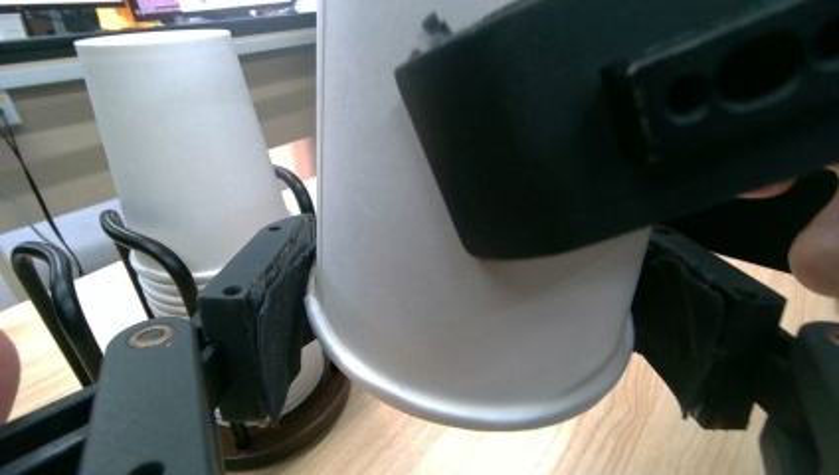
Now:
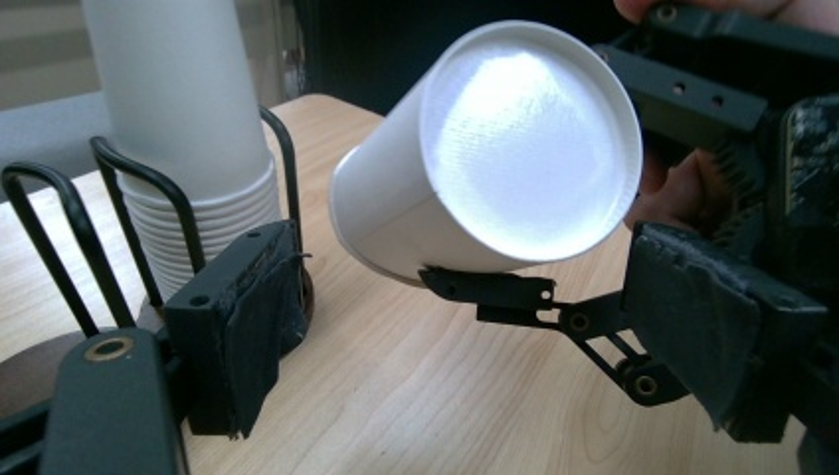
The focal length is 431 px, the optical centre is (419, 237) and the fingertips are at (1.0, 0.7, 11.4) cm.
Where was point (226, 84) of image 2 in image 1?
[230, 143]
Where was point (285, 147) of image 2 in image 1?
[304, 205]
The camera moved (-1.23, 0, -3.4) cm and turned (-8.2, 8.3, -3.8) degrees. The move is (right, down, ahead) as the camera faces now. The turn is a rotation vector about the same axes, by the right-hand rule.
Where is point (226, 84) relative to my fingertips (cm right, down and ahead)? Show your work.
In image 1: (230, 143)
Lens distortion: small
Corrected for the turn = (230, 143) rotated by (8.2, -8.3, 3.8) degrees = (148, 49)
Parallax in x = 148 - 226 = -78 px
Pixels from centre = 148 - 419 = -271 px
Depth = (focal length · move right - pixels from centre · move ahead) / parallax = (431 · (-1.23) - (-271) · (-3.4)) / (-78) = (-530.13 - 921.4) / (-78) = -1451.53 / (-78) = 18.6 cm
Right of the camera = (x - centre x) · depth / focal length = (226 - 419) · 18.6 / 431 = -8.3 cm
Down from the camera = (y - centre y) · depth / focal length = (84 - 237) · 18.6 / 431 = -6.6 cm
Offset = (right, down, depth) - fingertips = (-8.3, -6.6, 18.6) - (1.0, 0.7, 11.4) = (-9.3, -7.3, 7.2) cm
Between the fingers? no
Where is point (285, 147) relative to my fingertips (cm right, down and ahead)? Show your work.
In image 1: (304, 205)
Lens distortion: small
Corrected for the turn = (304, 205) rotated by (8.2, -8.3, 3.8) degrees = (235, 128)
Parallax in x = 235 - 285 = -50 px
Pixels from centre = 235 - 419 = -184 px
Depth = (focal length · move right - pixels from centre · move ahead) / parallax = (431 · (-1.23) - (-184) · (-3.4)) / (-50) = (-530.13 - 625.6) / (-50) = -1155.73 / (-50) = 23.1 cm
Right of the camera = (x - centre x) · depth / focal length = (285 - 419) · 23.1 / 431 = -7.2 cm
Down from the camera = (y - centre y) · depth / focal length = (147 - 237) · 23.1 / 431 = -4.8 cm
Offset = (right, down, depth) - fingertips = (-7.2, -4.8, 23.1) - (1.0, 0.7, 11.4) = (-8.2, -5.5, 11.7) cm
Between the fingers? no
